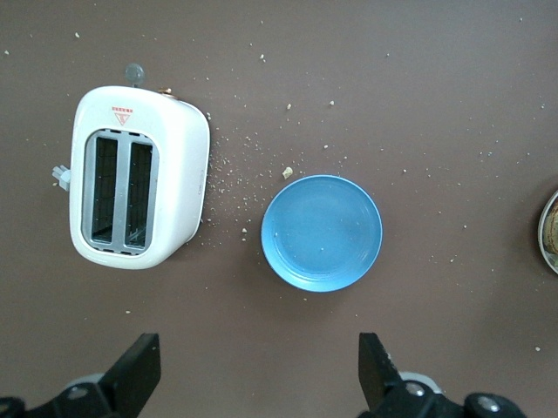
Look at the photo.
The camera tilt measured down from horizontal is 80°.
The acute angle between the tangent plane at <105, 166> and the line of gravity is 19°.
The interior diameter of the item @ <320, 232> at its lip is 0.185 m.
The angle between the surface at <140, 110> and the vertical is 86°.
